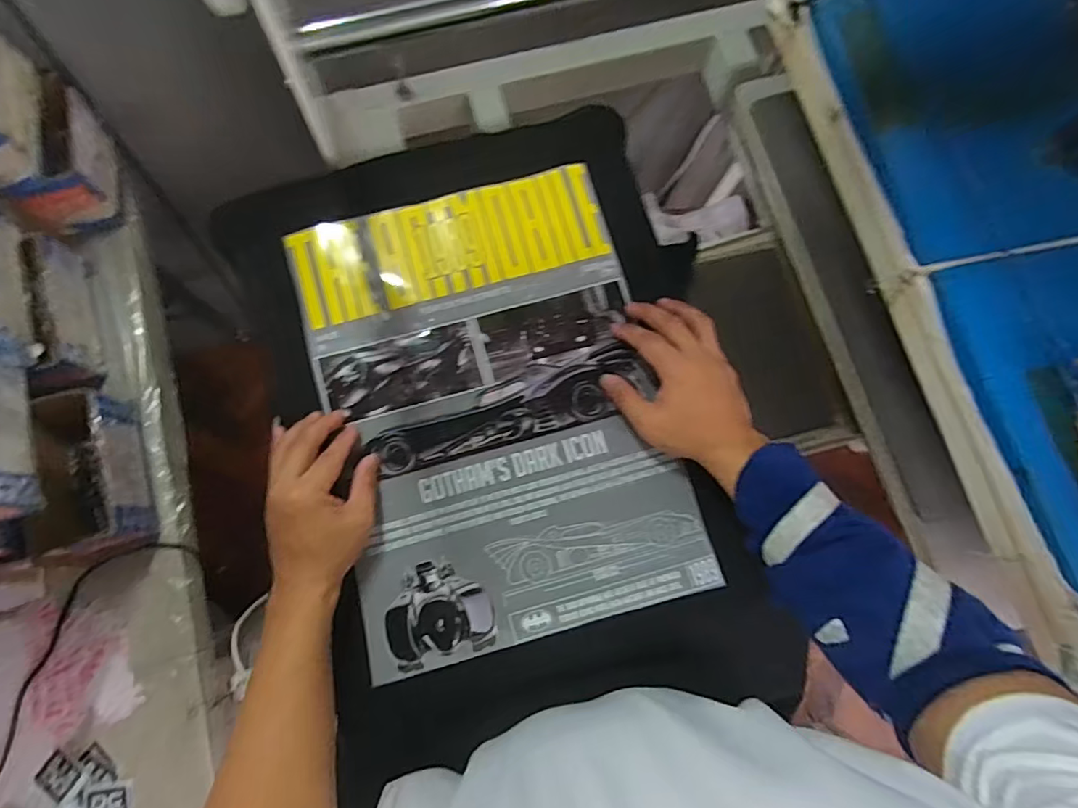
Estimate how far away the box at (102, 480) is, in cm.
56.6
